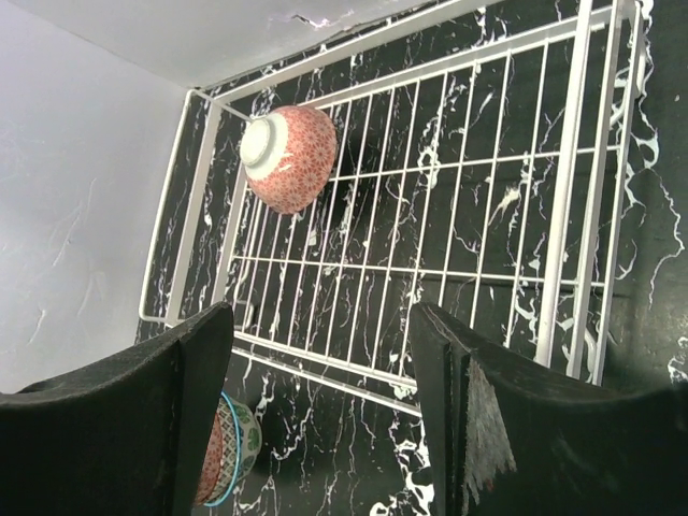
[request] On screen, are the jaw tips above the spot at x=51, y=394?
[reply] Yes.
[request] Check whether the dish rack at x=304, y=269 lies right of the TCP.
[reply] No.
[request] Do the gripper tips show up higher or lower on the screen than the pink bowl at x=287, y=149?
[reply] Lower.
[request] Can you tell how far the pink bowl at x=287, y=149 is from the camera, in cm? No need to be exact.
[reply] 40 cm.
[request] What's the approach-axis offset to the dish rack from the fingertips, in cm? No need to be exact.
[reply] 22 cm.
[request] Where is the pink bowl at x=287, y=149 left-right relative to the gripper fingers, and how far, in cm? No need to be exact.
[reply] 4 cm left.
